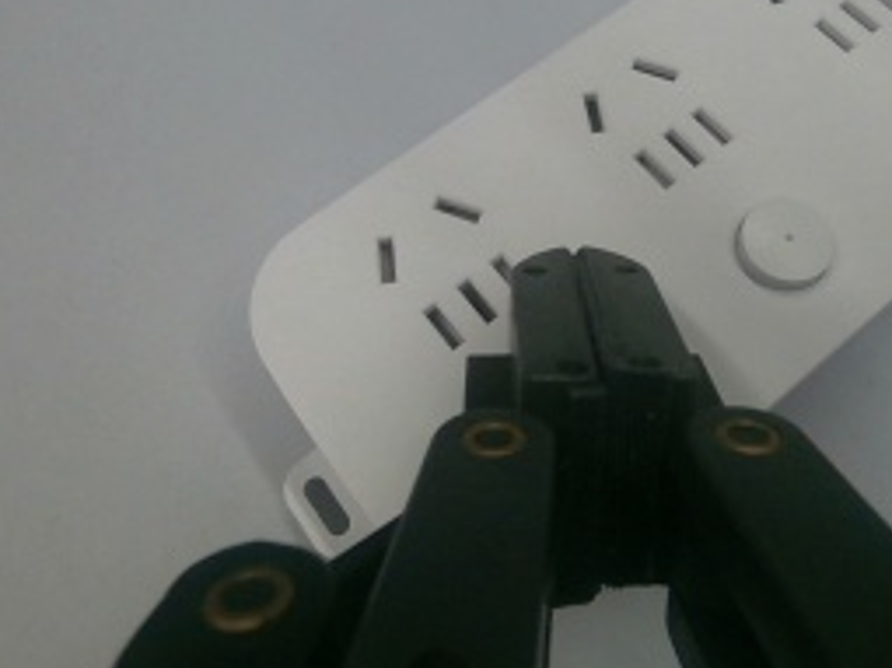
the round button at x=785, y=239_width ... 15 millimeters.
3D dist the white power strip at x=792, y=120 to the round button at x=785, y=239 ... 22 millimeters.
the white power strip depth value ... 124 millimeters.
